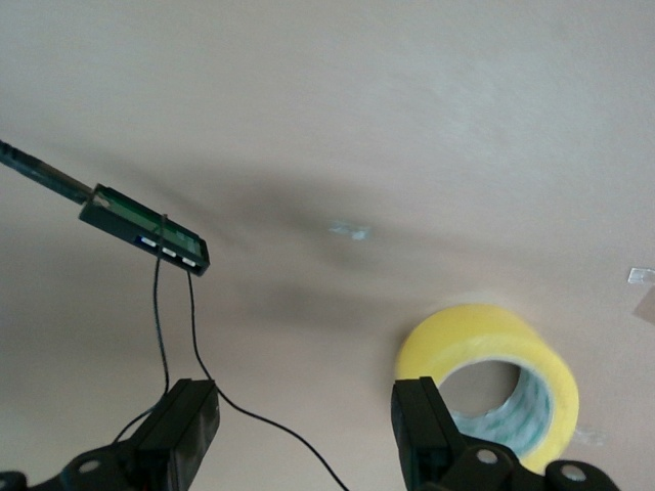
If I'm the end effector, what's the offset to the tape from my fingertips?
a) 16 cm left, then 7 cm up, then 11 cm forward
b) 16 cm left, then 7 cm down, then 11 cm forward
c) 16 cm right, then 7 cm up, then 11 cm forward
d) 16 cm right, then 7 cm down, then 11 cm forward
d)
